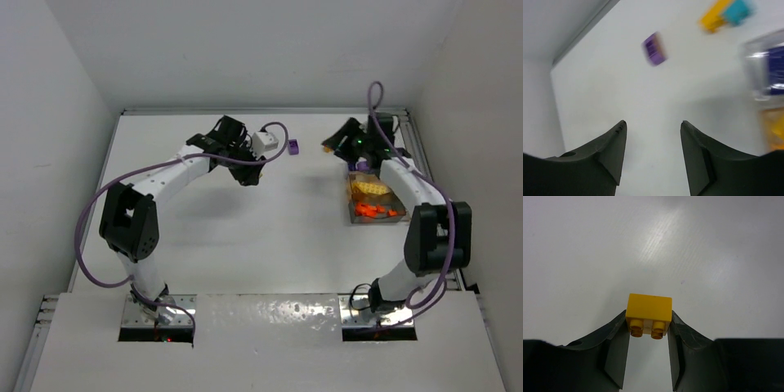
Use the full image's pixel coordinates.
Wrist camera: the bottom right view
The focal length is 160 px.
### What is the Euclidean distance between the table located at (584, 245) and the yellow brick located at (648, 306)?
[1] 44.0 centimetres
[2] 20.5 centimetres
[3] 94.6 centimetres
2

### Of the two, the yellow brick located at (648, 306) and pixel (734, 291), which one is farther back?
[1] the yellow brick located at (648, 306)
[2] pixel (734, 291)
2

### From the camera, how far is the table located at (584, 245)?
[1] 25.9 centimetres
[2] 56.1 centimetres
1

### Who is nearer to the camera, pixel (647, 327) or pixel (657, 295)?
[1] pixel (657, 295)
[2] pixel (647, 327)
2

### I want to know how far pixel (616, 273) is from the camera.
[1] 58.0 centimetres
[2] 27.0 centimetres
2

### Find the depth of pixel (597, 321).
[1] 40.4 centimetres
[2] 28.0 centimetres
[3] 13.5 centimetres
[4] 19.4 centimetres
2

